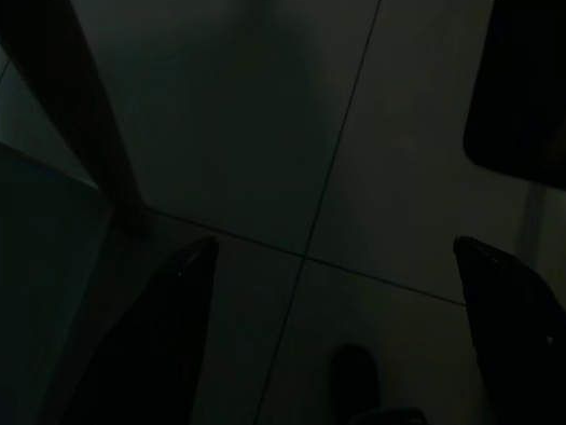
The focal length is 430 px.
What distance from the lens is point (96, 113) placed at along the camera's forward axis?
337mm

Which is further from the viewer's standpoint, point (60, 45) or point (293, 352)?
point (293, 352)

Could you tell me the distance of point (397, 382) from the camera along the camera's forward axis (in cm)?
61.8

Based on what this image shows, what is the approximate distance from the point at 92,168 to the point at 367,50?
1.708 feet

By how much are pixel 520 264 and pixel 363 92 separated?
67.7 centimetres

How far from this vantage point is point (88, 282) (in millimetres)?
616

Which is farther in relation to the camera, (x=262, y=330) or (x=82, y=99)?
(x=262, y=330)

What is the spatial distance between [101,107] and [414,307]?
1.647 feet

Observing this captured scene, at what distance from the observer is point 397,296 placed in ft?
2.110

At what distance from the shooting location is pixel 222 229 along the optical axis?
665 millimetres

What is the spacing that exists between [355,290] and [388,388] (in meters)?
0.145

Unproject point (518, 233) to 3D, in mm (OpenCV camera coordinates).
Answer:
(371, 33, 662)

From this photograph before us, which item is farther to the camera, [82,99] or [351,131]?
[351,131]

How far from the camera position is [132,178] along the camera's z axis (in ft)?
1.595

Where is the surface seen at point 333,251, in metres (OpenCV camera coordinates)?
(0.078, 0.060, 0.660)

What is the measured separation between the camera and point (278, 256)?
65.8cm

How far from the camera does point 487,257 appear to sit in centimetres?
9.1

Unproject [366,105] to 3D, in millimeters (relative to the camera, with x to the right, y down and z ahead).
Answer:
(139, -180, 715)

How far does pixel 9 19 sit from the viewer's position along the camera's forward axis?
0.768ft

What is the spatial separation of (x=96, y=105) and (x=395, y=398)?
53.8cm

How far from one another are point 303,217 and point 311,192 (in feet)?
0.136
